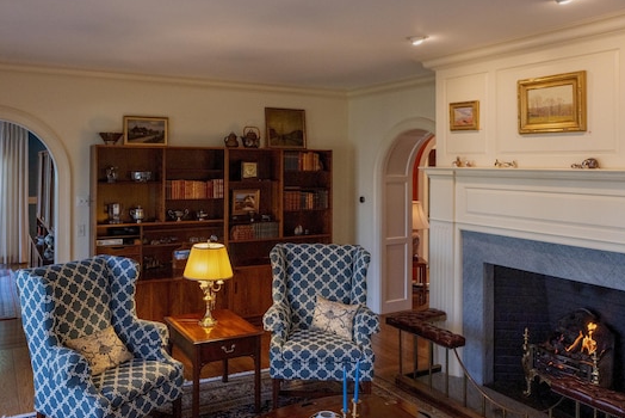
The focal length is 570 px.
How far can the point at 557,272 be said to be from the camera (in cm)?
403

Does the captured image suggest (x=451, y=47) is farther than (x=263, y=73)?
No

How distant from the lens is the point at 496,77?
4.48m

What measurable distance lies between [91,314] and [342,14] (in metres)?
2.46

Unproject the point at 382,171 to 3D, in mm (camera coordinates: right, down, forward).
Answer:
(809, -436, 6698)

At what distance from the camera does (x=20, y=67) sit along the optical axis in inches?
206

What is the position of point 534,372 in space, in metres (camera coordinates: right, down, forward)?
(1.66, 1.21, 4.32)

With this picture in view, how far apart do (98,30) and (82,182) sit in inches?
81.9

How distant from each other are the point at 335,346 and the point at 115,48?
2.91 metres

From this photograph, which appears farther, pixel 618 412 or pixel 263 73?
pixel 263 73

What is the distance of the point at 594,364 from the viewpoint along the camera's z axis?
3.94 metres

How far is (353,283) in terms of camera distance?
179 inches

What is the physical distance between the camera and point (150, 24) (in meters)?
3.83

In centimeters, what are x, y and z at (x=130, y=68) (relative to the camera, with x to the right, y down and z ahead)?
(-176, -135, 550)

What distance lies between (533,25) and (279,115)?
10.9 ft

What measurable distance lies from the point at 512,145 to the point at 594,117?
67cm

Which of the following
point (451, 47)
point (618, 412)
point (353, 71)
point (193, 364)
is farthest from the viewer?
point (353, 71)

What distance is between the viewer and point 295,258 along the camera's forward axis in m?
4.67

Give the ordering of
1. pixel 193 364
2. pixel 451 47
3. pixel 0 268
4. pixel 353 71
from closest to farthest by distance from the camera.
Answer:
pixel 193 364 → pixel 451 47 → pixel 353 71 → pixel 0 268

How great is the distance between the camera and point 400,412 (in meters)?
3.06

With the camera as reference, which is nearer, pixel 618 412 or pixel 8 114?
pixel 618 412

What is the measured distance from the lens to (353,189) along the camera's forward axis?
7149 mm

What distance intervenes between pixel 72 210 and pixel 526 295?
13.9 ft
